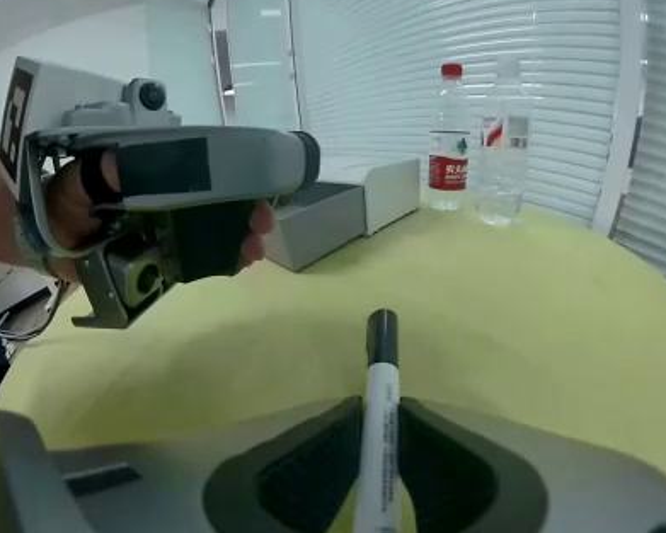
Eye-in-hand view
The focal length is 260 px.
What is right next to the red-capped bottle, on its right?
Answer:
Another clear plastic bottle
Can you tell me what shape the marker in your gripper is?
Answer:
It is a long, thin cylinder.
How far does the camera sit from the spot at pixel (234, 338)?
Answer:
~21.5 centimetres
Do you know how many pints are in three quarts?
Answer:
Six pints
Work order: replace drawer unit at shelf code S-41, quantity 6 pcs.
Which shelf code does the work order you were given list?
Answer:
The work order lists shelf code S-41.
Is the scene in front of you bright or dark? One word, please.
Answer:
Bright
